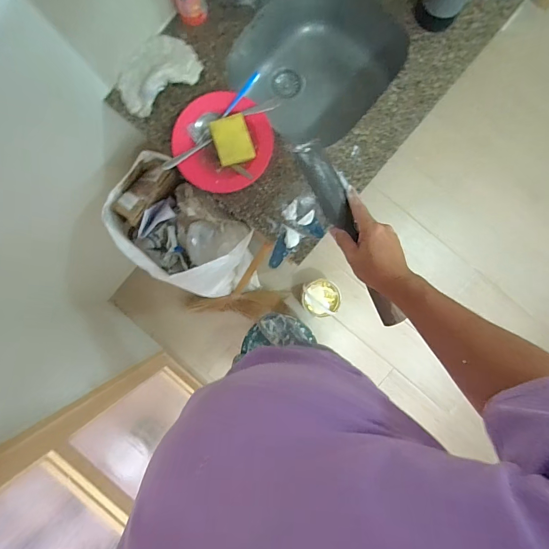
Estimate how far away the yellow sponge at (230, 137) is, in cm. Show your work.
Edge pixels: (224, 117), (240, 164)
Actual size ≈ 10.8 cm
Apparent size = √((240 − 224)² + (164 − 117)²) = 50 px
Focal length ≈ 350 px
Distance = focal length × actual size ÷ apparent size = 350 × 10.8 ÷ 50 = 75.6 cm
